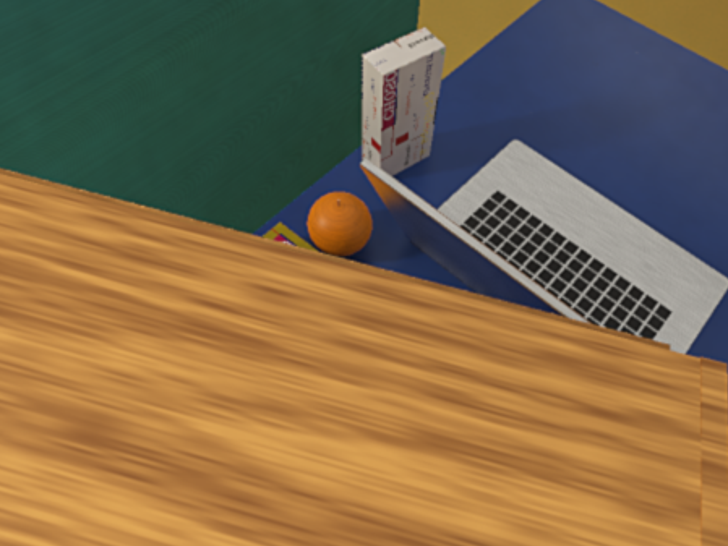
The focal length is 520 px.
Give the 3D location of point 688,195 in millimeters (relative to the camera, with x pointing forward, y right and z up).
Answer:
(694, 454, 108)

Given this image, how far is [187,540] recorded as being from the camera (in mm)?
188

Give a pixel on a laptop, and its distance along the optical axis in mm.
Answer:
(558, 248), 634 mm

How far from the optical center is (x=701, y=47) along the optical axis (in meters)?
2.136

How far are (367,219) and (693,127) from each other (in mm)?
543

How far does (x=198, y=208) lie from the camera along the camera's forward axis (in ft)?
3.457

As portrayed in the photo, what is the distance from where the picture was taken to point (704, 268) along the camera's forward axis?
2.031 feet

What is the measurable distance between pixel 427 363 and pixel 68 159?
2.438 feet

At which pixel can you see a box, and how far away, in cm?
(401, 99), 60.3 cm

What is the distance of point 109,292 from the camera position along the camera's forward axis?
24.1 centimetres

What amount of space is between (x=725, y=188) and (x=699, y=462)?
0.657 meters

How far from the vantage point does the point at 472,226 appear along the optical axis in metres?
0.650

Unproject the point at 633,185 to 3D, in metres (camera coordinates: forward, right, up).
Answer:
(0.703, 0.377, 0.121)

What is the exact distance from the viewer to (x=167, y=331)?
0.231 m

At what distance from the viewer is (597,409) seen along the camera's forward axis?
211 millimetres

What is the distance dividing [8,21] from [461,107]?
21.81 inches
